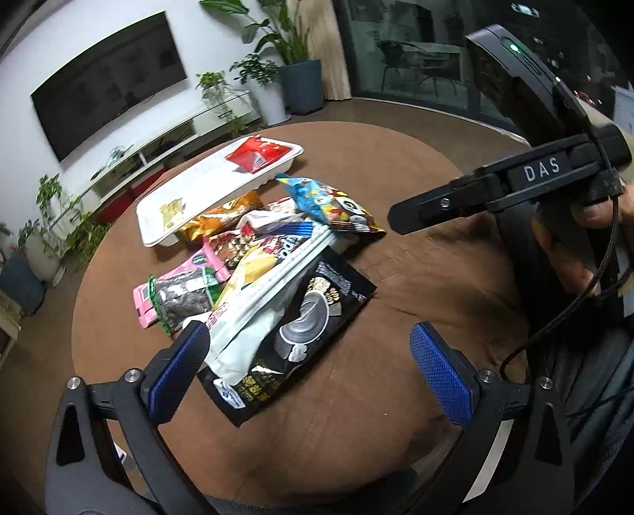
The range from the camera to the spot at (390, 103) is 219 centimetres.
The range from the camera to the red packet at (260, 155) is 39 centimetres.
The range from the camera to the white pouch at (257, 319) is 17 centimetres.
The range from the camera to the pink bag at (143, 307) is 25 centimetres.
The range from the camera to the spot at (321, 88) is 205 centimetres.
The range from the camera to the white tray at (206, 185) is 42 centimetres.
